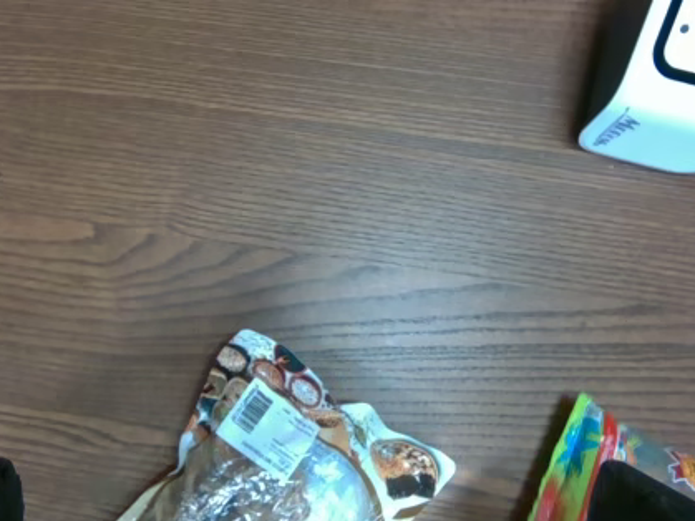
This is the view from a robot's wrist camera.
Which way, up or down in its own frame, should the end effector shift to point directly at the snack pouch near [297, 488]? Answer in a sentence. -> In the gripper frame, pointing straight at the snack pouch near [297, 488] requires the gripper to move down.
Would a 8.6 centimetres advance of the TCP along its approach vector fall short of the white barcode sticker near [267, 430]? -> Yes
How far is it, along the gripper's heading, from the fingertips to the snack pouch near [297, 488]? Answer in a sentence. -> The snack pouch near [297, 488] lies ahead of the gripper tips, along the gripper axis, by 154 millimetres.
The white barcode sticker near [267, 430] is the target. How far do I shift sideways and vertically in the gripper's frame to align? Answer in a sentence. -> The in-plane displacement from the gripper axis to the white barcode sticker near [267, 430] amounts to 18 millimetres left and 129 millimetres down.
